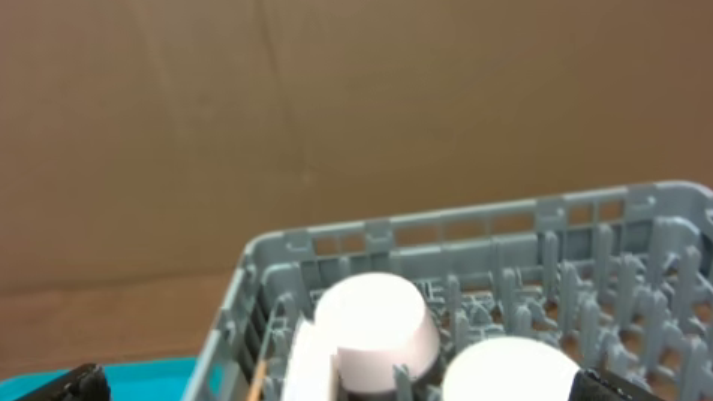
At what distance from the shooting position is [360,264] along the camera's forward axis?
0.571 metres

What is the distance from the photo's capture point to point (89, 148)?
63.0 cm

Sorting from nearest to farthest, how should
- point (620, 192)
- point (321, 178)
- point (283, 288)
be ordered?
point (620, 192)
point (283, 288)
point (321, 178)

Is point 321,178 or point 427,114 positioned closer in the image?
point 427,114

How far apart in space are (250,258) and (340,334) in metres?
0.171

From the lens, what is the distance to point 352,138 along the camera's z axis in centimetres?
60.4

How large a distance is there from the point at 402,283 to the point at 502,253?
15.5 centimetres

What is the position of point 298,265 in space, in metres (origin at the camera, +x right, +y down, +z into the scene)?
(-0.069, 0.077, 0.574)

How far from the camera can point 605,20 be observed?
0.532 metres

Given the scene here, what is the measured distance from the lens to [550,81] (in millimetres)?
562

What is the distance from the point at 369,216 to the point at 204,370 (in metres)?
0.324

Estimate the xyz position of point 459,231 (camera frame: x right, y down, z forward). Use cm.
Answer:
(11.7, 3.5, 55.9)

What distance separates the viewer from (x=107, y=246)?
2.299ft

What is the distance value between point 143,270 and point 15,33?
0.349 m

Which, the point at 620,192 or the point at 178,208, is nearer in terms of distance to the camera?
the point at 620,192

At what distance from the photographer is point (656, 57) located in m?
0.546

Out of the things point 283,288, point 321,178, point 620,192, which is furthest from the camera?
point 321,178

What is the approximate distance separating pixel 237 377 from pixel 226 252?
28.5cm

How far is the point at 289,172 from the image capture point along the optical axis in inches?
24.75

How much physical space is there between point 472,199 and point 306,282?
23.7 cm

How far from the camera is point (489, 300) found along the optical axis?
524 mm

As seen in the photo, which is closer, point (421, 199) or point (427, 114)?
point (427, 114)

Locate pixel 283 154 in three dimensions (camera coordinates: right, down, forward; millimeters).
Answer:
(-93, -58, 618)
